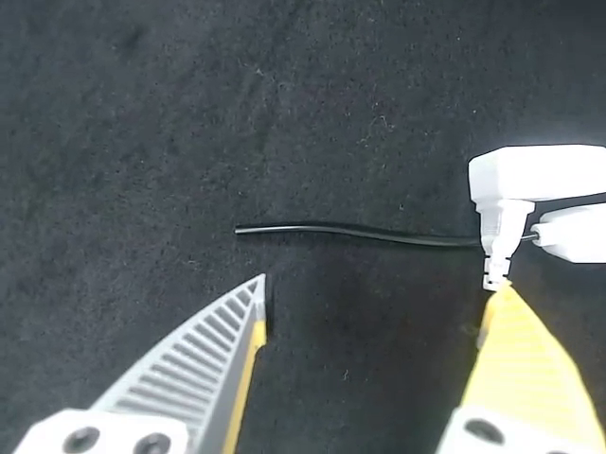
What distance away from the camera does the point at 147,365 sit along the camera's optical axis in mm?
91

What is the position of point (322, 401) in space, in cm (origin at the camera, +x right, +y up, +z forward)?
(1.2, -7.2, 17.4)

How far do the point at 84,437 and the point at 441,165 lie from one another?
16.6 centimetres

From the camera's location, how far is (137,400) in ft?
0.271

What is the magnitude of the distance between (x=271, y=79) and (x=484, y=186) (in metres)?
0.099

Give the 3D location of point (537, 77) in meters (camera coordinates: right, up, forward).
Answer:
(0.114, 0.067, 0.201)

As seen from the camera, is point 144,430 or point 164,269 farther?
point 164,269

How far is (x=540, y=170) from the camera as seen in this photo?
0.168m

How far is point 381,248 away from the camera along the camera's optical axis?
0.182 meters

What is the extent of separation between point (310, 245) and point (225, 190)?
41mm

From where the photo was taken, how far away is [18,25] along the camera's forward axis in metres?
0.165

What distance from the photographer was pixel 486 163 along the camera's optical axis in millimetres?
177

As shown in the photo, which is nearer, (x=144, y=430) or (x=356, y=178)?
(x=144, y=430)

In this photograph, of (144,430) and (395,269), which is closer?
(144,430)

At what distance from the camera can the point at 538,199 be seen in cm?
17.1

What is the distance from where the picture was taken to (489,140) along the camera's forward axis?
0.637 feet

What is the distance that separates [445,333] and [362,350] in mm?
38
